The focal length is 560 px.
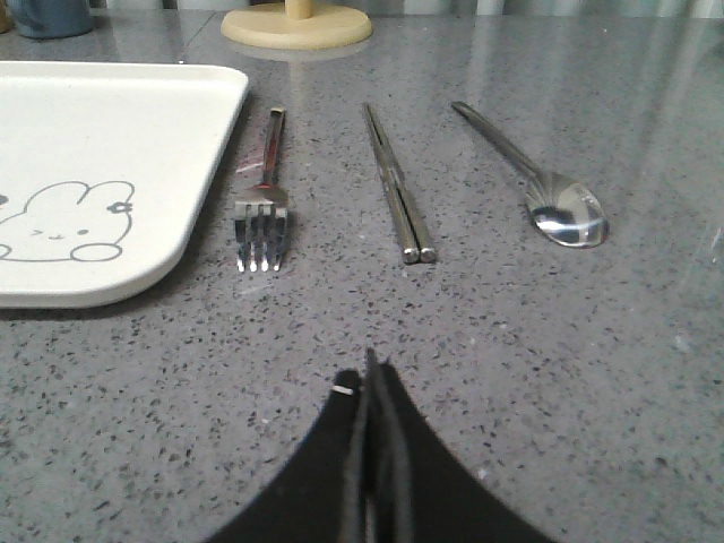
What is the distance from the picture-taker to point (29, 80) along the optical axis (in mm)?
408

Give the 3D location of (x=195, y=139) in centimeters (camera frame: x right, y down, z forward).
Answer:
(-9.8, -7.1, 33.5)

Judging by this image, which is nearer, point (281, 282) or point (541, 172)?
point (281, 282)

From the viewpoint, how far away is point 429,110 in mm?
391

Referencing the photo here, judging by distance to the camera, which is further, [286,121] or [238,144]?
[286,121]

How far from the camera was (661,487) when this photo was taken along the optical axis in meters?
0.15

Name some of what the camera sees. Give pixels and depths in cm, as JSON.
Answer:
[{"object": "spoon", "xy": [537, 182], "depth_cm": 29.1}, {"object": "chopsticks", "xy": [396, 187], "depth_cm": 28.8}, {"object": "fork", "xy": [263, 198], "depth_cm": 24.8}]

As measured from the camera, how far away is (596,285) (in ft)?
0.75

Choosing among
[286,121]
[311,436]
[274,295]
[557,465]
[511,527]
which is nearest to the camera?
[511,527]

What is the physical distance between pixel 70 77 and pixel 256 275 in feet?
0.93

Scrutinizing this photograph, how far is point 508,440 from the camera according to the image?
0.544 ft

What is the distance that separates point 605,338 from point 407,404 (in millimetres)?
135

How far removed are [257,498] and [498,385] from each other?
0.419 feet

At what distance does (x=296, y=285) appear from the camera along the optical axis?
0.22 m

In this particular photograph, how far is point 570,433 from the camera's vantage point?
0.553 feet

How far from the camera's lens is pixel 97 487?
151mm

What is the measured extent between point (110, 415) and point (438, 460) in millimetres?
128

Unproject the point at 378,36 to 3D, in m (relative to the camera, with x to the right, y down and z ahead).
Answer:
(0.020, -0.220, 0.556)
